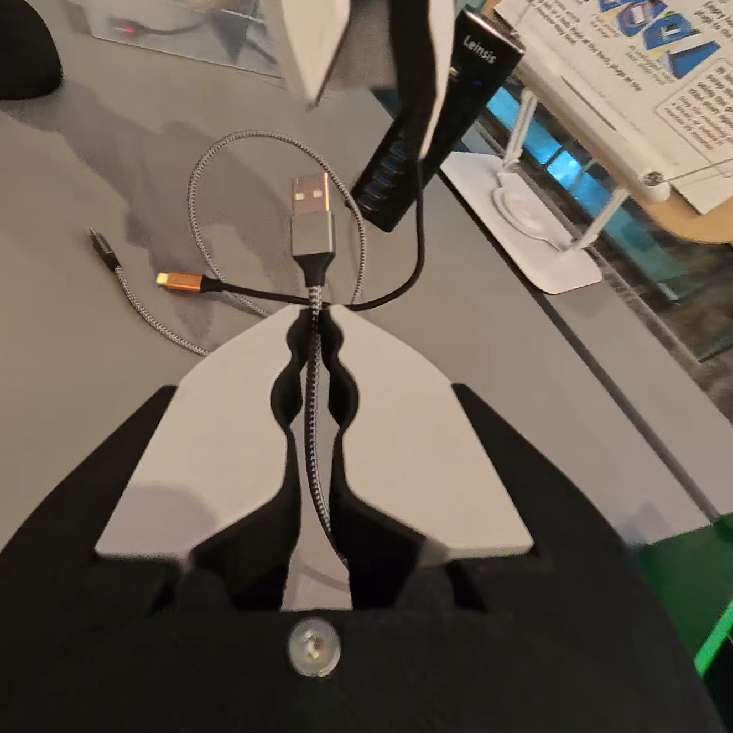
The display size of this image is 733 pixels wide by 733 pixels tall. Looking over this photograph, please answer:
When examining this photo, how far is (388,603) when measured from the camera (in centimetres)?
22.6

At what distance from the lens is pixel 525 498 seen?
7.7cm

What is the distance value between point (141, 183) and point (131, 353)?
139 millimetres

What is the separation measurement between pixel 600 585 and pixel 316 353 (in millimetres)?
91

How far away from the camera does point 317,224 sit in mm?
137

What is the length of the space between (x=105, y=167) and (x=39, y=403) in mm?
178

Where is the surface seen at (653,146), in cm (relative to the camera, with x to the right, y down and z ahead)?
(23.4, -18.6, 38.7)

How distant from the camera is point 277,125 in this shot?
409mm

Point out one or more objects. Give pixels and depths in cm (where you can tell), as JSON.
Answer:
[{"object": "small grey connector", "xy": [103, 248], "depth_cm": 23.9}, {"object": "grey-and-black braided USB cable", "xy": [312, 409]}, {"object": "white stand", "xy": [554, 253], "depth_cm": 54.8}]

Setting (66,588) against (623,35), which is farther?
(623,35)

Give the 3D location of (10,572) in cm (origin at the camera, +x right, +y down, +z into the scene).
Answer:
(-4.9, 2.8, 5.8)

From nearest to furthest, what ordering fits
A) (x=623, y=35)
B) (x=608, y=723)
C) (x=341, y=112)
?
1. (x=608, y=723)
2. (x=623, y=35)
3. (x=341, y=112)

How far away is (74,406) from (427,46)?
0.213 metres

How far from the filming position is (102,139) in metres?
0.288

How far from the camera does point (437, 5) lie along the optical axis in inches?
6.00

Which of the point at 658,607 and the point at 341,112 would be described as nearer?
the point at 658,607

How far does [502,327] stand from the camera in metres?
0.417

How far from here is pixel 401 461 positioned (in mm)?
81
